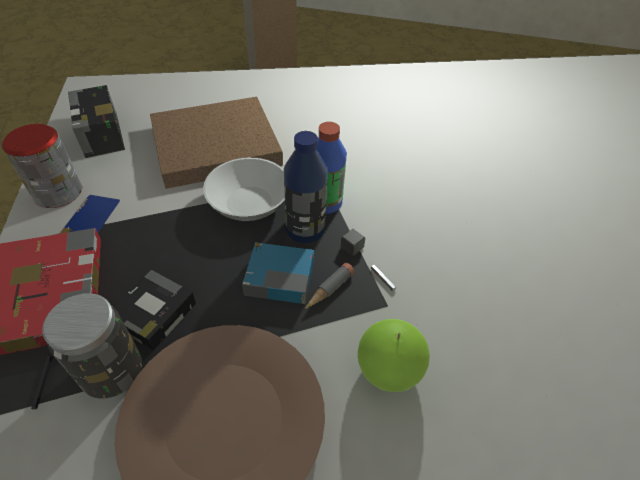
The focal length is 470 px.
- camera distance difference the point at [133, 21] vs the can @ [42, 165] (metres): 2.489
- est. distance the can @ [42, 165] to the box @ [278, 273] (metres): 0.376
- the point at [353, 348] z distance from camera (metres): 0.588
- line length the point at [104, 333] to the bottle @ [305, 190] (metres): 0.294
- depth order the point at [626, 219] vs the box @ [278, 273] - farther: point at [626, 219]
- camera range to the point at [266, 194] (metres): 0.760
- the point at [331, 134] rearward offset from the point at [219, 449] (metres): 0.144
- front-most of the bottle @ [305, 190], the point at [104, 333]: point at [104, 333]
